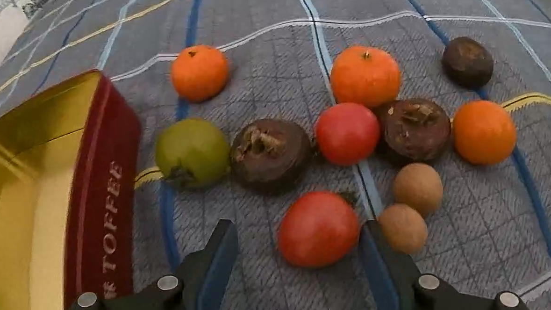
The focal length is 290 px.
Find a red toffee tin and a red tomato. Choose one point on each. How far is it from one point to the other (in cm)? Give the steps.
Red toffee tin: at (105, 172), depth ≈ 12.4 cm
Red tomato: at (318, 228), depth ≈ 10.6 cm
Gap in the image plane ≈ 10.8 cm
Depth gap = 12.4 - 10.6 = 1.8 cm
Straight-line distance = sqrt(gap in the image plane^2 + depth gap^2) = sqrt(10.8^2 + 1.8^2) = 10.9 cm
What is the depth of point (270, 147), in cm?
12.8
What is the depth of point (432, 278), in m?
0.073
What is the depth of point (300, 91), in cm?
17.7
